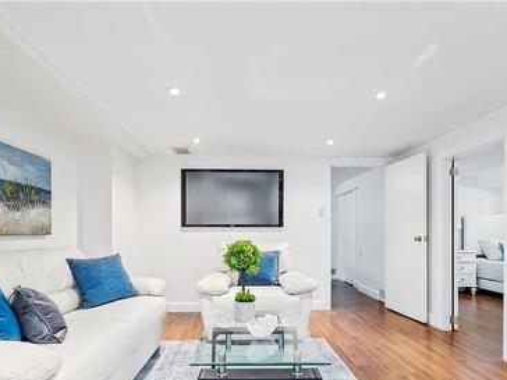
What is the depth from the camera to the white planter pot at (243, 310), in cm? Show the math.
Edge pixels: (234, 312), (255, 312)
True size across the line of sight ≈ 17.8 cm
Size in the image = 255 − 234 = 21 px
Focal length ≈ 360 px
Distance = focal length × true size / size in the image = 360 × 17.8 / 21 = 305.1 cm
